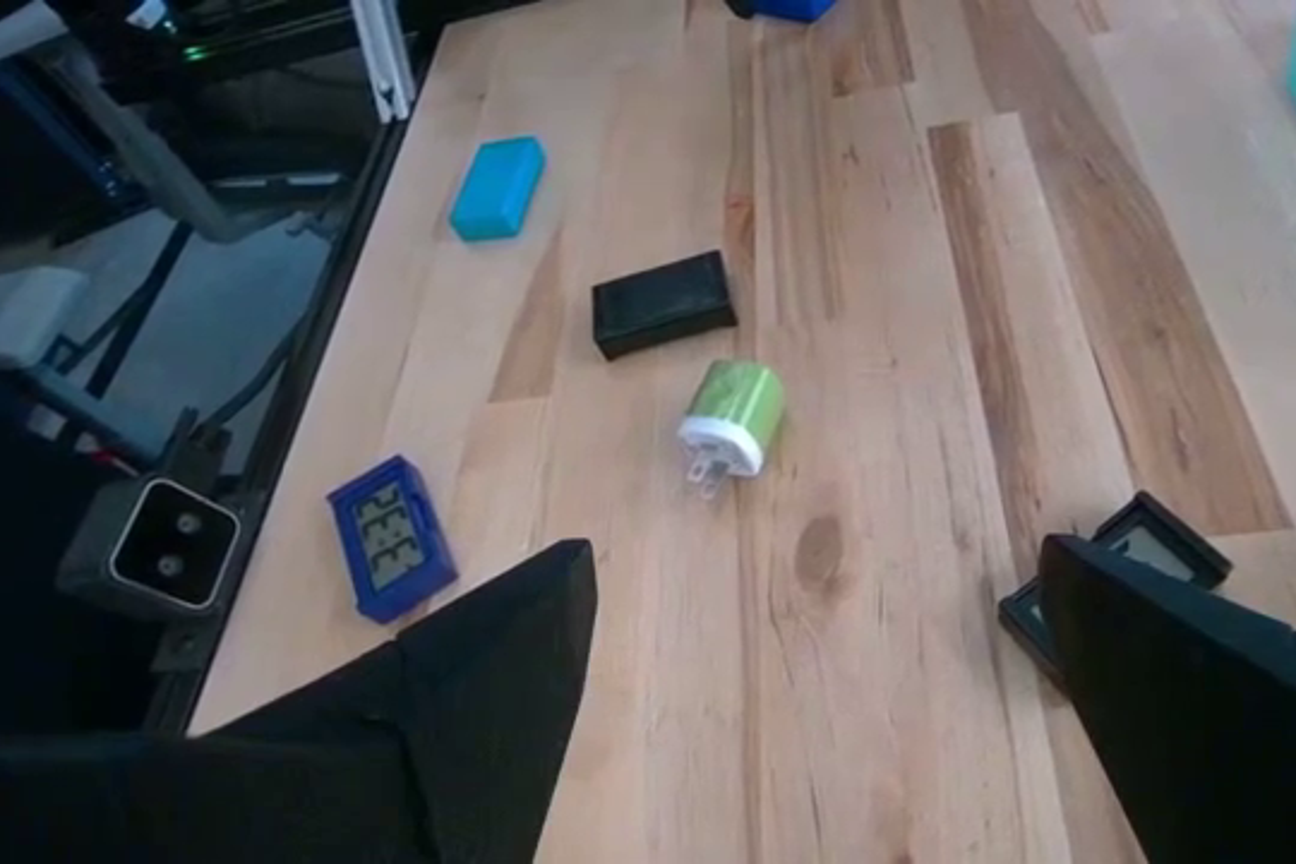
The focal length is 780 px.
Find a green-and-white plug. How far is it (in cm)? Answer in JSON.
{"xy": [730, 418], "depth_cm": 28.4}
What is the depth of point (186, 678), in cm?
31.0
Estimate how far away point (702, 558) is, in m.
0.289
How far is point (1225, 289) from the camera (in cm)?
30.1
